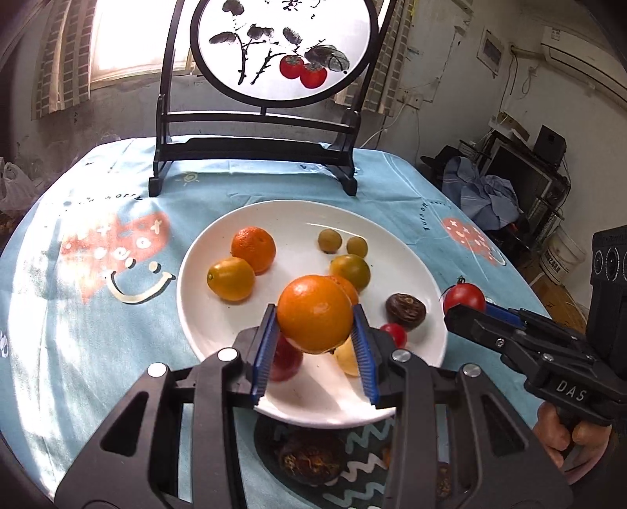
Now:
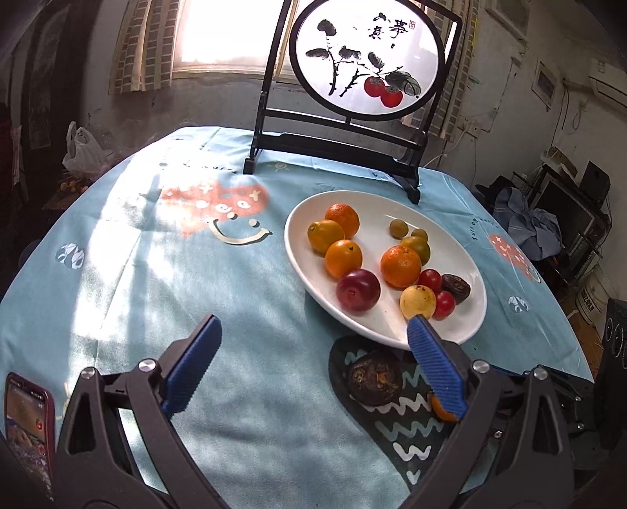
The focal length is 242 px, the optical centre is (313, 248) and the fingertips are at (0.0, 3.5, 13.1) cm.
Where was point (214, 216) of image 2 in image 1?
[112, 267]
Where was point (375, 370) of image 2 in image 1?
[307, 455]
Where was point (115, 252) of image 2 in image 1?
[30, 333]
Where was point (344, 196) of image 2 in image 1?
[258, 210]
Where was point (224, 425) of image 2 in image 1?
out of view
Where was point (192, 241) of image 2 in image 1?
[91, 308]
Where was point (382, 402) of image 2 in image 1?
[324, 480]
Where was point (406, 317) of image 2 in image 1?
[345, 372]
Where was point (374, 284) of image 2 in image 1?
[290, 350]
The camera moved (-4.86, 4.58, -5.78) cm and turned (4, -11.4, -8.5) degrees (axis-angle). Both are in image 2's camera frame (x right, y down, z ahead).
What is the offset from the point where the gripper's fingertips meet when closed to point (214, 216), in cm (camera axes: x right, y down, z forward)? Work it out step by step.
In image 1: (112, 267)
Lens distortion: large, but it mostly cancels out here
Corrected for the turn = (112, 267) rotated by (-4, 11.4, 8.5) degrees = (180, 258)
Disparity in y = 258 - 216 = 42 px
Pixels from centre = 258 - 248 = 10 px
Depth = (focal length * move down - pixels from centre * move ahead) / disparity = (242 * 4.58 - 10 * (-5.78)) / 42 = (1108.36 - (-57.8)) / 42 = 1166.16 / 42 = 27.8 cm
Right of the camera: about -12.2 cm
Down from the camera: about -4.0 cm
From the fingertips = (right, down, depth) - fingertips = (-12.2, -4.0, 27.8) - (0.0, 3.5, 13.1) = (-12.2, -7.5, 14.7) cm
Between the fingers? no
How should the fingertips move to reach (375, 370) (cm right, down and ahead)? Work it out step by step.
In image 1: (307, 455)
Lens distortion: too large to triangulate
Depth by eye: about 15.9 cm
Right of the camera: about 4.6 cm
Down from the camera: about 9.1 cm
From the fingertips = (right, down, depth) - fingertips = (4.6, 9.1, 15.9) - (0.0, 3.5, 13.1) = (4.6, 5.6, 2.8) cm
Between the fingers? no
